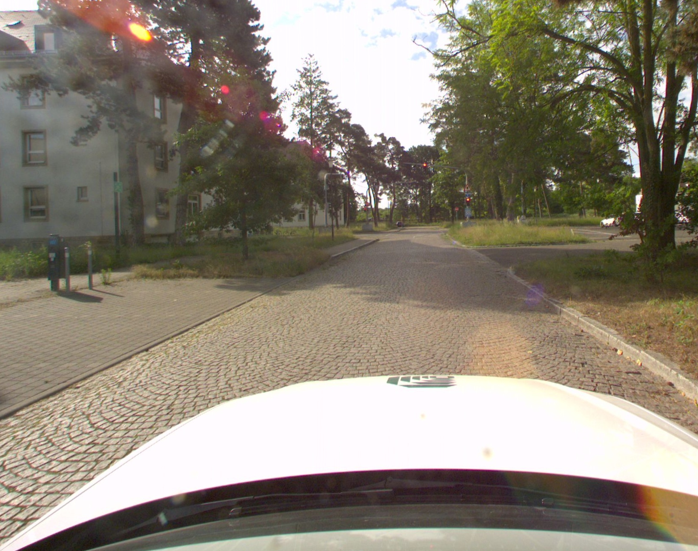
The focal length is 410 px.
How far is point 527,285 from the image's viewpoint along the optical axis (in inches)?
338

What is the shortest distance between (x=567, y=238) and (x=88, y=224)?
28.6 meters

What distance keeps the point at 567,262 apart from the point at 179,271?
37.6ft

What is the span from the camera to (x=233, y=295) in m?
10.4

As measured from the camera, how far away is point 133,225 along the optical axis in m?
24.9

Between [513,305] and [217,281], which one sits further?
[217,281]

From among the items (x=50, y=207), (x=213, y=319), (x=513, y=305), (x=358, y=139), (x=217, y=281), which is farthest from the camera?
(x=358, y=139)

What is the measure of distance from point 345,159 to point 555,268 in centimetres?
5952

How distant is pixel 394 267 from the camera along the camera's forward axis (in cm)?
1348

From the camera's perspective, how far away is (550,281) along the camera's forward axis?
8.06 m

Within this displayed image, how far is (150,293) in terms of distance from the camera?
11.2 meters

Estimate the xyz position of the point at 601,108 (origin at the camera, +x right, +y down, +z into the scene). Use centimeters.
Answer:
(415, -269, 595)

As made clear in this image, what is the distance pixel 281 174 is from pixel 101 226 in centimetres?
1797

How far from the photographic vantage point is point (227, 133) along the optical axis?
1446cm

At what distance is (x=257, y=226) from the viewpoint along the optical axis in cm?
1576

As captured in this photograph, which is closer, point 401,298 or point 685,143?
point 401,298

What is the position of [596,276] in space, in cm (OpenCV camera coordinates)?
(503, 4, 774)

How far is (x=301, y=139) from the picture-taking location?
6093 centimetres

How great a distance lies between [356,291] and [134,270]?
10.5 m

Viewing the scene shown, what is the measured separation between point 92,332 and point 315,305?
3.45 metres

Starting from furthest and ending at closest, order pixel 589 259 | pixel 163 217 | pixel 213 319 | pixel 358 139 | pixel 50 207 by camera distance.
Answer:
1. pixel 358 139
2. pixel 163 217
3. pixel 50 207
4. pixel 589 259
5. pixel 213 319

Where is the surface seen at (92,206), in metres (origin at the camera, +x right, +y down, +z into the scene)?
(-15.48, -4.40, 28.09)

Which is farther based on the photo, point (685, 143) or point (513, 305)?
point (685, 143)
